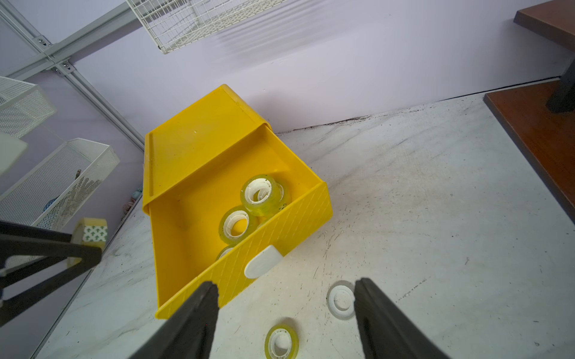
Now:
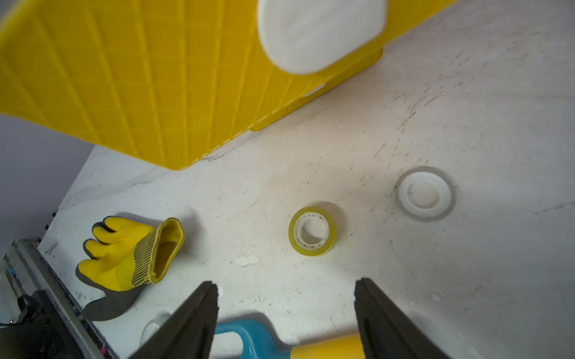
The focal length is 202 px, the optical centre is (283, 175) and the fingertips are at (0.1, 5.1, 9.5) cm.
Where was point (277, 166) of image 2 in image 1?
[252, 294]
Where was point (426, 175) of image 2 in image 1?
[341, 287]
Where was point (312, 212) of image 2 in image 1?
[279, 329]
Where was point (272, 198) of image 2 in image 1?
[250, 322]
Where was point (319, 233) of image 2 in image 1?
[285, 345]
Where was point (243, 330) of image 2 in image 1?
out of view
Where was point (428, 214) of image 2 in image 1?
[347, 314]
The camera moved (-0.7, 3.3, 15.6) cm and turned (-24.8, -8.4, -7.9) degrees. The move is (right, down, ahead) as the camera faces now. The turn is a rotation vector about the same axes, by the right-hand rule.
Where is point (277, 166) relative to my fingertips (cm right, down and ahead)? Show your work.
Match in image 1: (252, 294)
Lens distortion: small, but non-square pixels can throw off triangulation
Estimated depth ≈ 26.0 cm
Right of the camera ≈ -0.9 cm
Down from the camera ≈ -1.0 cm
Offset = (right, down, depth) - fingertips = (-0.9, -1.0, 26.0) - (0.1, 5.1, 9.5) = (-1.0, -6.1, 16.5) cm
Between the fingers? no
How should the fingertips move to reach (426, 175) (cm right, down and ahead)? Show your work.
Match in image 1: (341, 287)
Lens distortion: small
Without the rotation = (341, 287) rotated by (24.8, 8.4, 7.9) degrees = (355, 200)
Shift in x = 355 - 426 = -71 px
Pixels from centre = 355 - 283 = 72 px
Depth = (focal length · move right - pixels from centre · move ahead) / shift = (202 · (-0.7) - 72 · 15.6) / (-71) = (-141.4 - 1123.2) / (-71) = -1264.6 / (-71) = 17.8 cm
Right of the camera = (x - centre x) · depth / focal length = (426 - 283) · 17.8 / 202 = 12.6 cm
Down from the camera = (y - centre y) · depth / focal length = (175 - 175) · 17.8 / 202 = 0.0 cm
Offset = (right, down, depth) - fingertips = (12.6, 0.0, 17.8) - (0.1, 5.1, 9.5) = (12.5, -5.1, 8.3) cm
Between the fingers? no
